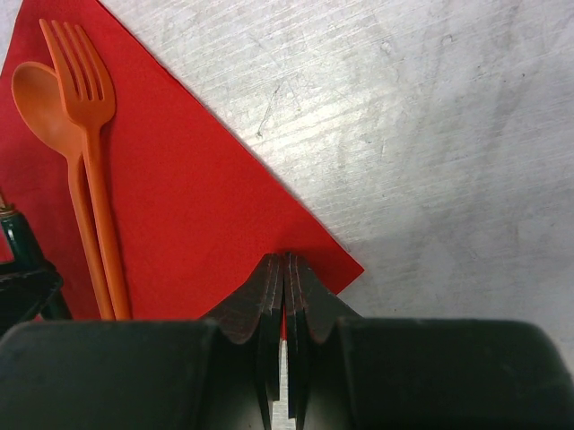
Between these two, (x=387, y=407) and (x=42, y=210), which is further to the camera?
(x=42, y=210)

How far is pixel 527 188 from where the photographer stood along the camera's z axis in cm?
11.6

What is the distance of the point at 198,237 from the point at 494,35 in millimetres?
137

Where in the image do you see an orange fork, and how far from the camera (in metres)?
[90, 98], 0.155 metres

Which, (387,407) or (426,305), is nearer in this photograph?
(387,407)

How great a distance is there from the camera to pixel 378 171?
0.131 metres

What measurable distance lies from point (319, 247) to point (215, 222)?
0.049 meters

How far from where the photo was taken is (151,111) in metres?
0.158

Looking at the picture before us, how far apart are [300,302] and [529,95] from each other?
3.81 inches

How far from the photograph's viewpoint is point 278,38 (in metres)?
0.133

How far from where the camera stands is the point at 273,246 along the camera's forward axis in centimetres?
15.2

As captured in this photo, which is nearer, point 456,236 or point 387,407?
point 387,407

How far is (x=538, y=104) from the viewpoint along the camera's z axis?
0.110 metres

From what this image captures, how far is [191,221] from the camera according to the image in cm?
16.3

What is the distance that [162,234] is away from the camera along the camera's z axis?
0.170 metres

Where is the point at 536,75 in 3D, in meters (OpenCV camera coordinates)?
(0.078, -0.043, 0.109)

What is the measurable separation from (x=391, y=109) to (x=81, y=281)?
7.32 inches

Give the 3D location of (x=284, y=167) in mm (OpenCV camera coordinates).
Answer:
(0, -19, 144)
